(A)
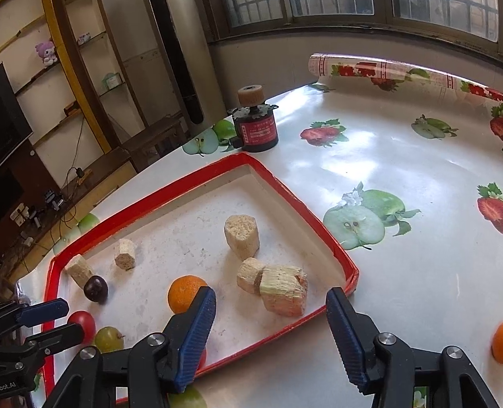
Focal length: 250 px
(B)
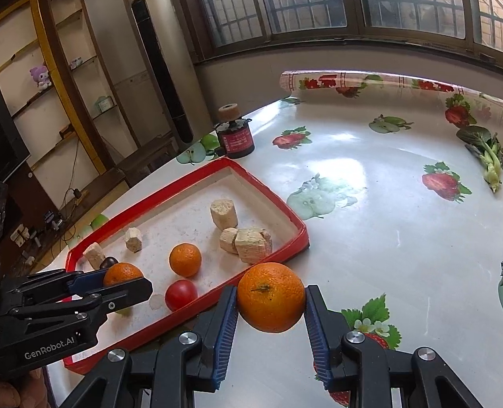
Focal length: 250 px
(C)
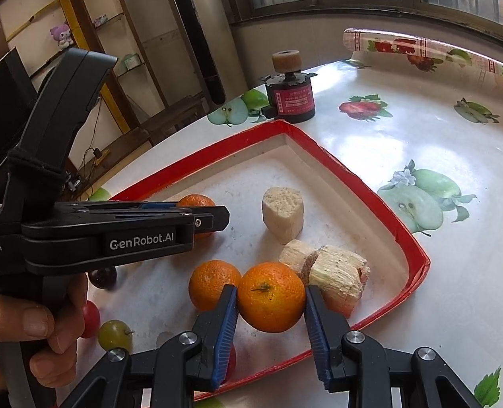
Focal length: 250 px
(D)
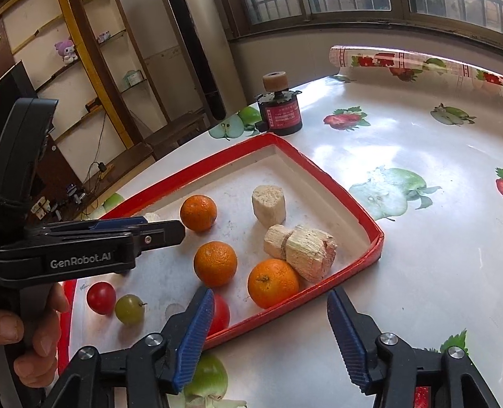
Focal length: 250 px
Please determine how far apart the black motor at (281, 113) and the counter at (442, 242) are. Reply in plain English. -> Approximately 25.9 centimetres.
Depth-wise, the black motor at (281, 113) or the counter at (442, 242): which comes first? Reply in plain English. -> The nearer one is the counter.
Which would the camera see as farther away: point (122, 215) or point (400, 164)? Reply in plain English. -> My answer is point (122, 215).
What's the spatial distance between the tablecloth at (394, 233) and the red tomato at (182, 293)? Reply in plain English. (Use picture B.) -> Around 21.7 centimetres, point to point.
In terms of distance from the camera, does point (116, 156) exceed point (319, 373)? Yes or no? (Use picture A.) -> yes
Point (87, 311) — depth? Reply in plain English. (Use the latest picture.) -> 20.8 centimetres.
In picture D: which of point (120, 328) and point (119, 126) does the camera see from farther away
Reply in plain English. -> The more distant is point (119, 126).
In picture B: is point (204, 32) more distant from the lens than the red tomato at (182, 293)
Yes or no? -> yes
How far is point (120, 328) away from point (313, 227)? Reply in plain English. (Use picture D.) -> About 20.1 centimetres, straight-line.
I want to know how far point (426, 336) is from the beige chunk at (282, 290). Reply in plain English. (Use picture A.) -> Roughly 11.4 centimetres in a straight line.
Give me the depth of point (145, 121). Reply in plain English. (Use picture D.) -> Estimated at 187.2 centimetres.
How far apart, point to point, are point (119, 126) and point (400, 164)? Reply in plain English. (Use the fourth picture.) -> About 205.9 centimetres, straight-line.
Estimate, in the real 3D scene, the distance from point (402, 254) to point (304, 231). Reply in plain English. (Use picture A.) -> Best guess: 9.2 centimetres.
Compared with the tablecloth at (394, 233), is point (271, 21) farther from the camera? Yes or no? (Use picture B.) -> yes
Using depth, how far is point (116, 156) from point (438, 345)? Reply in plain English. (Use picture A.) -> That's roughly 201.3 centimetres.
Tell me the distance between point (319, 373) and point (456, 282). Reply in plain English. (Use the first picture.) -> About 13.5 centimetres apart.
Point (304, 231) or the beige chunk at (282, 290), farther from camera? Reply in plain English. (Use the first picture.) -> It would be point (304, 231).
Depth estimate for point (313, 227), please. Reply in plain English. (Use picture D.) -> I'd say 20.6 centimetres.
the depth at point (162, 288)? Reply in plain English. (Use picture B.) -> Maybe 24.3 centimetres.
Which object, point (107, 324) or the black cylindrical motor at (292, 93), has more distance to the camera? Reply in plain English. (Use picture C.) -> The farther one is the black cylindrical motor at (292, 93).
